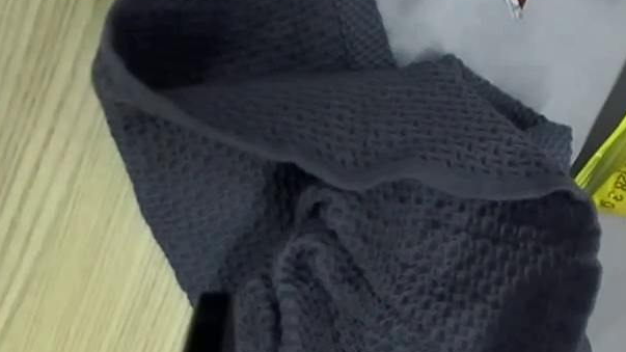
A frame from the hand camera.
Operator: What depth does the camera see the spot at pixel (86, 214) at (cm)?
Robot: 29 cm
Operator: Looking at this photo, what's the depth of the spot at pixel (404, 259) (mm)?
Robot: 252 mm
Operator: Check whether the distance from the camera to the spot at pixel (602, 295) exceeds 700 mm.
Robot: No
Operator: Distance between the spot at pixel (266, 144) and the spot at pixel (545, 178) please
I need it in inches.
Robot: 4 in
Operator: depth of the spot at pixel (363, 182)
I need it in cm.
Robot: 22 cm
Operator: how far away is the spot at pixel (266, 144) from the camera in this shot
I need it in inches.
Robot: 9 in
